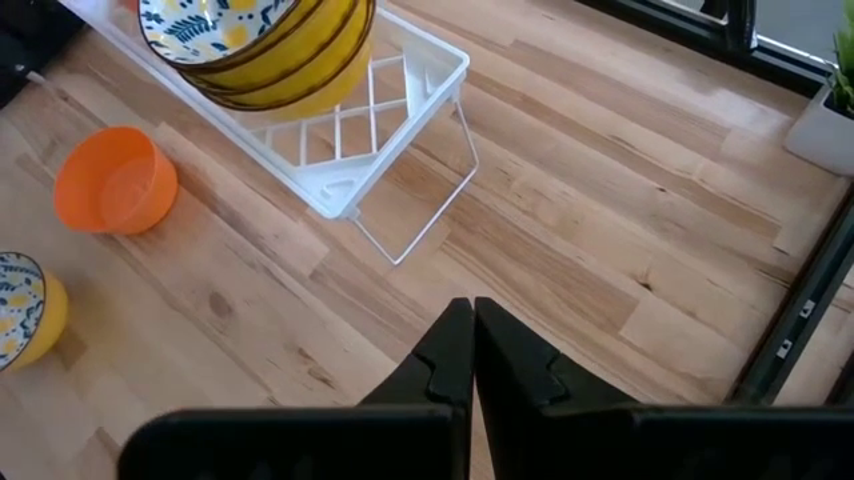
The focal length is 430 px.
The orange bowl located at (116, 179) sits 48.3cm from the camera.
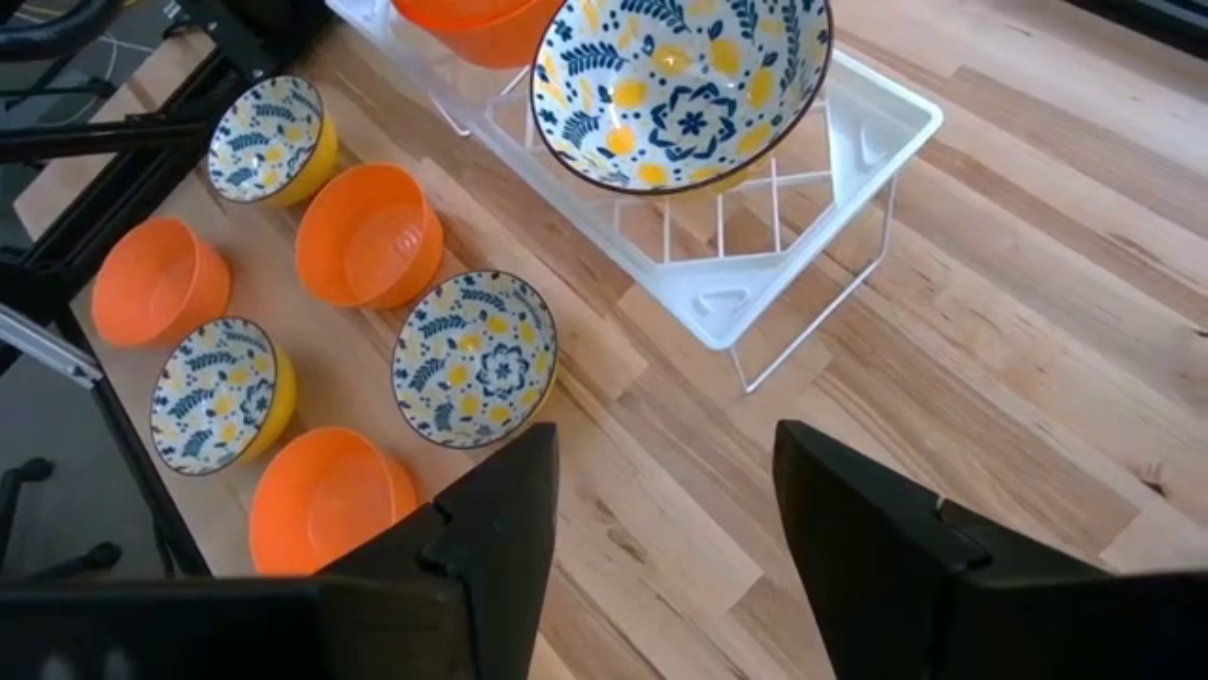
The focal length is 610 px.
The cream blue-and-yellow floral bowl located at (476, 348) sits 44.7cm from the camera.
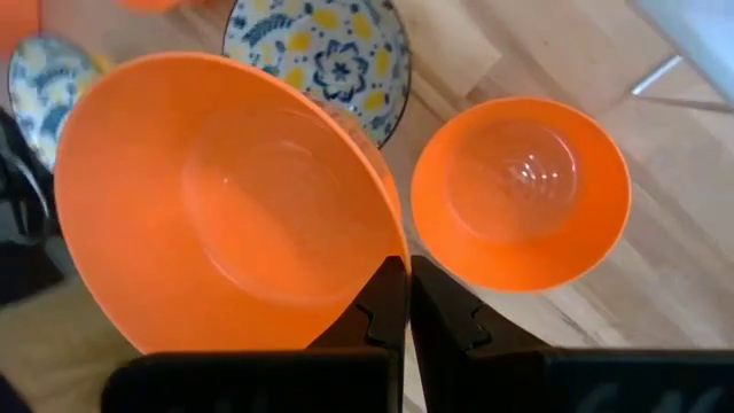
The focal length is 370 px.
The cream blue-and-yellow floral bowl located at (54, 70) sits 31.0cm from the camera.
